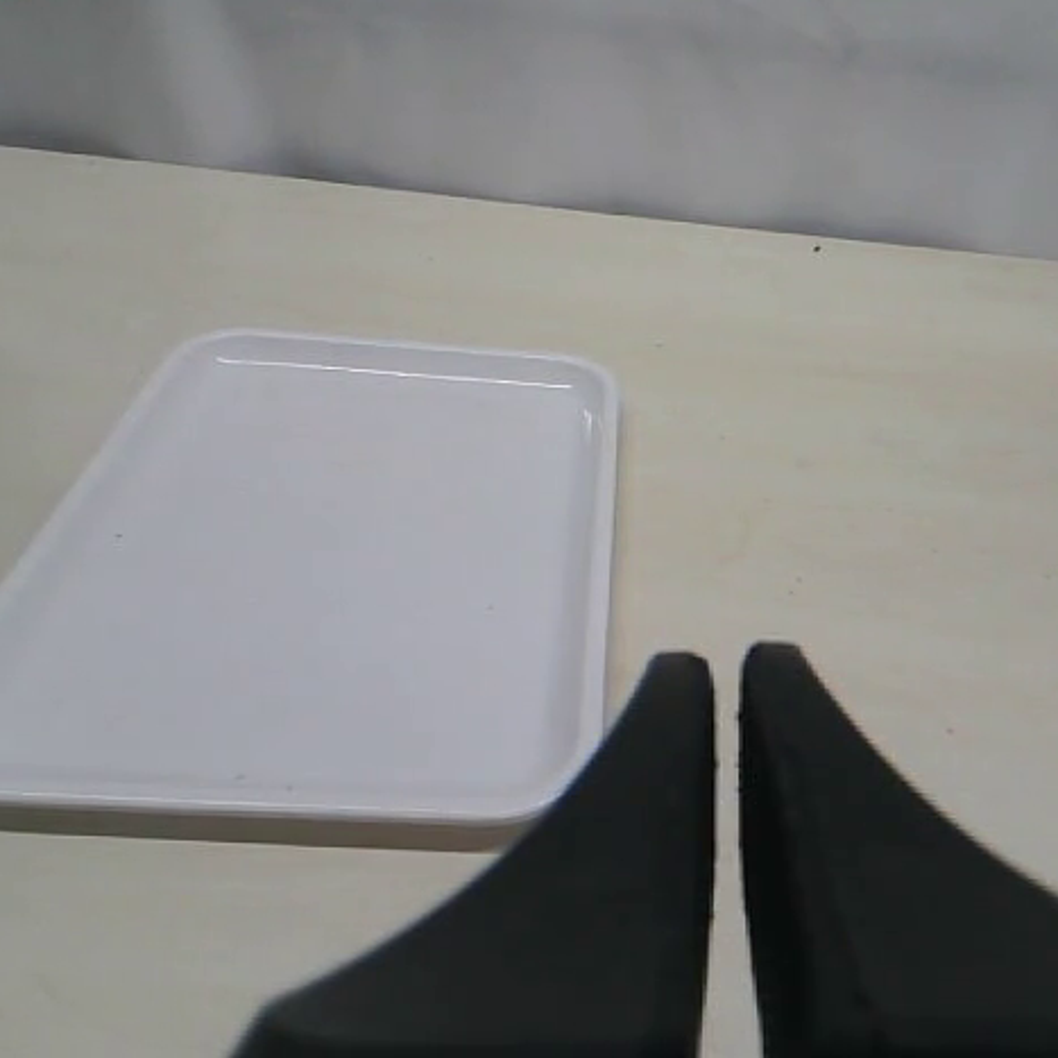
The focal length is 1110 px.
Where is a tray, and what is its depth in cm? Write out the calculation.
Location: (313, 594)
Edge pixels: (18, 562), (607, 592)
Apparent size = √((607 − 18)² + (592 − 562)²) = 590 px
Real size ≈ 20.2 cm
Depth = focal length × real size ÷ apparent size = 1110 × 20.2 ÷ 590 = 38.0 cm
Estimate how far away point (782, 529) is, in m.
0.467
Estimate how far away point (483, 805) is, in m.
0.334
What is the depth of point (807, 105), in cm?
69.6
